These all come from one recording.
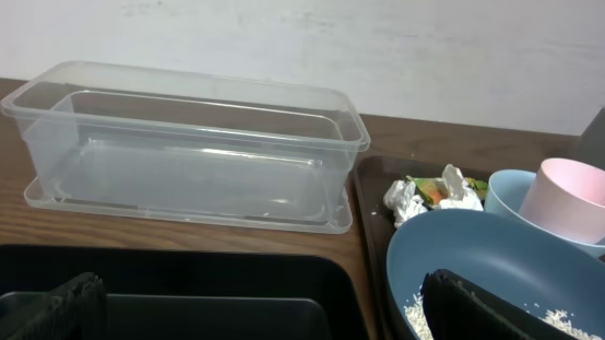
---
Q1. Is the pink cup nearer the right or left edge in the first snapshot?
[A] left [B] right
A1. [B]

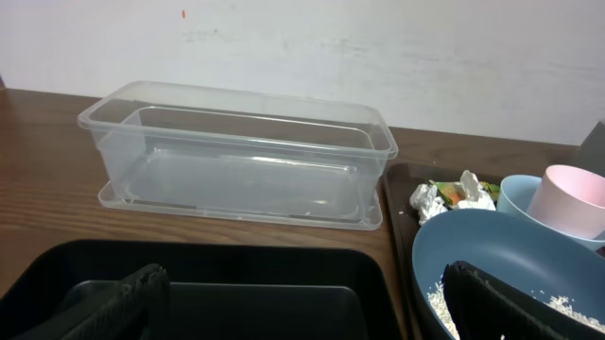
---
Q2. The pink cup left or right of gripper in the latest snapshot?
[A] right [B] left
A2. [A]

